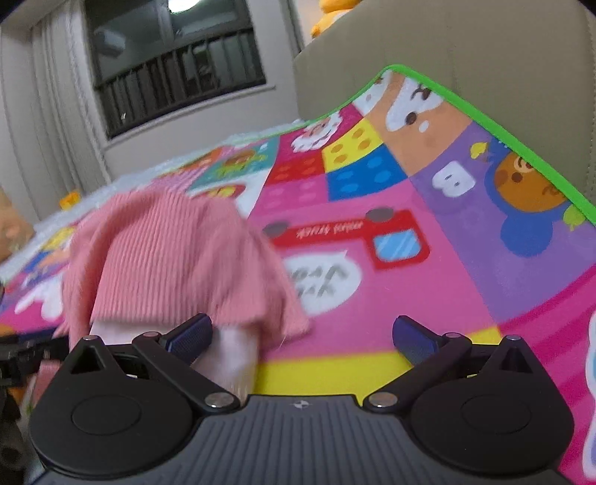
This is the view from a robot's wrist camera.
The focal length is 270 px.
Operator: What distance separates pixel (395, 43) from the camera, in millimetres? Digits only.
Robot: 334
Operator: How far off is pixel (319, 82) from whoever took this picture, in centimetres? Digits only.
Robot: 79.8
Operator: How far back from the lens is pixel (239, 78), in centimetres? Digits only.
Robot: 183.1
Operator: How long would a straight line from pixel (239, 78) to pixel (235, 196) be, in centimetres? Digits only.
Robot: 195.1
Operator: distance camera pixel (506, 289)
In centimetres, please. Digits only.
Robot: 14.4
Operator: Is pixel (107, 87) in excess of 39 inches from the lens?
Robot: yes
